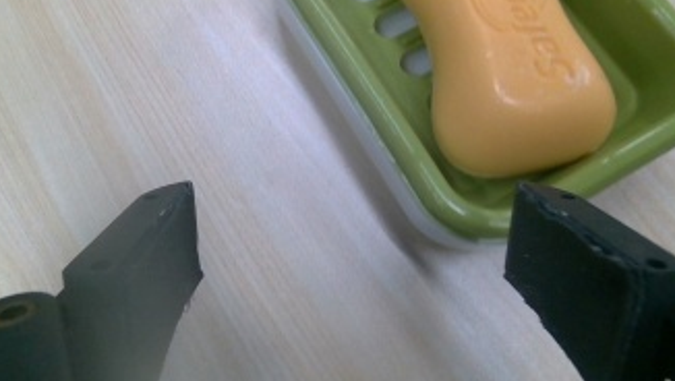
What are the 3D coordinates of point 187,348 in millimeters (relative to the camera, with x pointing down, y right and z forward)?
(51, -49, 144)

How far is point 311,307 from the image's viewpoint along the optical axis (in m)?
0.147

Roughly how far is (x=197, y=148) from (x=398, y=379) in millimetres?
103

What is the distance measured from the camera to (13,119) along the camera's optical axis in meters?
0.162

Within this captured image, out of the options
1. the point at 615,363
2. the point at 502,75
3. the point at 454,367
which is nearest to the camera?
the point at 615,363

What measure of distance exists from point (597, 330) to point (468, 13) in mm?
89

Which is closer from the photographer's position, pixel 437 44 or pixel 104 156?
pixel 437 44

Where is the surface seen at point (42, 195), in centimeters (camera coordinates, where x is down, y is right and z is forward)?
(0.2, -10.6, 15.5)

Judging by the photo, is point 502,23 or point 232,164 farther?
point 232,164

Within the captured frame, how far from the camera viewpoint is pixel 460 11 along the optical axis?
0.127 meters

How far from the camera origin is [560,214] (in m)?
0.082

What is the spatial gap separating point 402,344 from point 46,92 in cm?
15.8

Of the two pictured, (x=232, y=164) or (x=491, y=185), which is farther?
(x=232, y=164)

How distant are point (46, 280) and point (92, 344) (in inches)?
4.16

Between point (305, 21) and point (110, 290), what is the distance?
101 millimetres

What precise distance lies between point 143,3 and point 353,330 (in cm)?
14.7

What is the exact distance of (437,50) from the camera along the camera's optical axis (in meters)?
0.133

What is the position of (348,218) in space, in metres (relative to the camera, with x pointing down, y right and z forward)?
(0.009, 0.004, 0.154)

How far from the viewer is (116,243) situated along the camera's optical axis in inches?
2.76

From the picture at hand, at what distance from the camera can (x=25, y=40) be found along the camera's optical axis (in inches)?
6.67

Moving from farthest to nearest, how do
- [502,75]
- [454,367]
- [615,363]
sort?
[454,367]
[502,75]
[615,363]

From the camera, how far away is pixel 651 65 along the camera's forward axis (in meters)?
0.137

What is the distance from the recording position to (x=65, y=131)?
16.1cm
